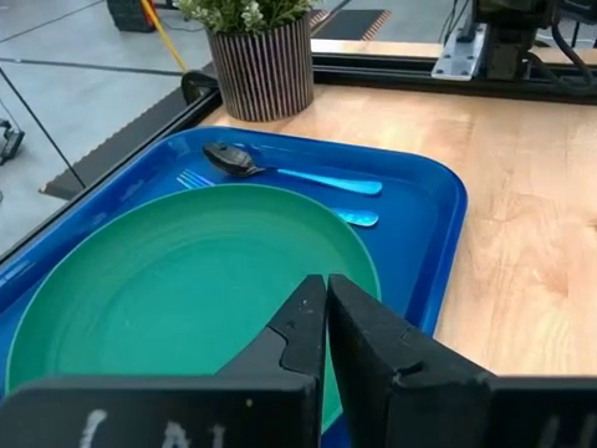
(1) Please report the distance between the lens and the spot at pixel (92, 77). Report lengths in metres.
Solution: That's 3.165 metres.
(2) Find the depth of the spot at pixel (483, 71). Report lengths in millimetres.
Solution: About 526 millimetres from the camera.
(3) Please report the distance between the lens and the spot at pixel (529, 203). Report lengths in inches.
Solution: Estimated at 14.6 inches.
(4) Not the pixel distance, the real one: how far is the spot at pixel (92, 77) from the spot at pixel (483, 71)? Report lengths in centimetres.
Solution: roughly 339.0 centimetres
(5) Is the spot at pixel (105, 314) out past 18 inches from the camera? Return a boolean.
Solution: False
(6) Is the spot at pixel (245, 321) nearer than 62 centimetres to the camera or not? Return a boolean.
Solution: True
